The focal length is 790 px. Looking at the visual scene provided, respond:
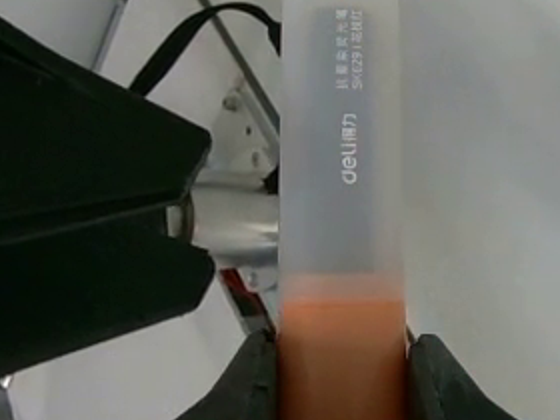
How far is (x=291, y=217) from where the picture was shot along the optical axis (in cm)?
14.7

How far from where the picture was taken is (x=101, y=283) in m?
0.166

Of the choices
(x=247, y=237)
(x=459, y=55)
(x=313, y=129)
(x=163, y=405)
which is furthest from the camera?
(x=163, y=405)

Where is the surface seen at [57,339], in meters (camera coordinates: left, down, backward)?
(0.044, 0.026, -0.160)

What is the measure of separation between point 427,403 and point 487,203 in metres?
0.313

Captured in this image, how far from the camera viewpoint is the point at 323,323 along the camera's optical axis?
0.448 ft

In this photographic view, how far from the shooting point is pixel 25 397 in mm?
974

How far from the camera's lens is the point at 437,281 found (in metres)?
0.431

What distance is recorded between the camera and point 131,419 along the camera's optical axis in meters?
0.739

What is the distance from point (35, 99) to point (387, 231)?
0.063 metres

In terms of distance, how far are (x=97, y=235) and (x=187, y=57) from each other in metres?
0.500

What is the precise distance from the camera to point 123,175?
0.403 ft

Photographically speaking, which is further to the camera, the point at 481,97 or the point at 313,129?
the point at 481,97

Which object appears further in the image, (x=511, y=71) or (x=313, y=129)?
(x=511, y=71)

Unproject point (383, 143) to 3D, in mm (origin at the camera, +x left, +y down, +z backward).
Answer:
(-20, -13, -148)

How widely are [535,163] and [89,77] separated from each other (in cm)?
29.4

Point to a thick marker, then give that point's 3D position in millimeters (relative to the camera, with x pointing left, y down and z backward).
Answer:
(343, 243), at (-12, 6, -142)

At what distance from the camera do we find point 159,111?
5.09 inches
